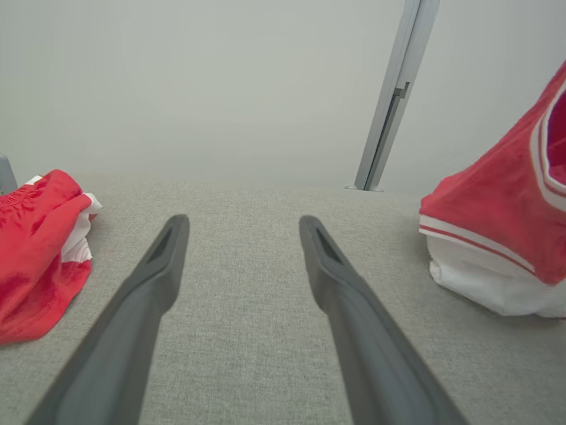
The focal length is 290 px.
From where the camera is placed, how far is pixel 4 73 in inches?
22.97

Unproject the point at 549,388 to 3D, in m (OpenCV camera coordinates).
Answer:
(0.185, 0.122, 0.211)

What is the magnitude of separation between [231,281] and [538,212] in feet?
0.74

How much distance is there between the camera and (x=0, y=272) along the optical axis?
0.17 metres

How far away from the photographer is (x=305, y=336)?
21.8 cm

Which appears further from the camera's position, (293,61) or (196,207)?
(293,61)

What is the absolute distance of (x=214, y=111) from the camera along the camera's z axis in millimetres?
662

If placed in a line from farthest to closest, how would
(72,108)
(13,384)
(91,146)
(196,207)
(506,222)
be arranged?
(91,146) > (72,108) > (196,207) > (506,222) > (13,384)

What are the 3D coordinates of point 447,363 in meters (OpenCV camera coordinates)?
(0.116, 0.107, 0.216)

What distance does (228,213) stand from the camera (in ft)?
1.13

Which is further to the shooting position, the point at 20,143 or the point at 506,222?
the point at 20,143

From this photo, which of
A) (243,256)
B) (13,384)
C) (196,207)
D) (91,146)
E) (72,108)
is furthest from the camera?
(91,146)

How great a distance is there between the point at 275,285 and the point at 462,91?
661mm

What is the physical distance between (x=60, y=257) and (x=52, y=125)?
63.8 cm

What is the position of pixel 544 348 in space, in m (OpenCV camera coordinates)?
(0.203, 0.106, 0.238)

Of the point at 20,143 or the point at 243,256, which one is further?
the point at 20,143

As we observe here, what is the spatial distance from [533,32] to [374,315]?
32.37 inches

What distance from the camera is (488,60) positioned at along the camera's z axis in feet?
2.06

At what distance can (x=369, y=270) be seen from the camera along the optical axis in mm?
287

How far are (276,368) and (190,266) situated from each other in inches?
4.55

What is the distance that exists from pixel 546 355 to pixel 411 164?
582mm

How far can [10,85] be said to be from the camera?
600mm

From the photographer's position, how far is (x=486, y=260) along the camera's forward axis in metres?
0.25
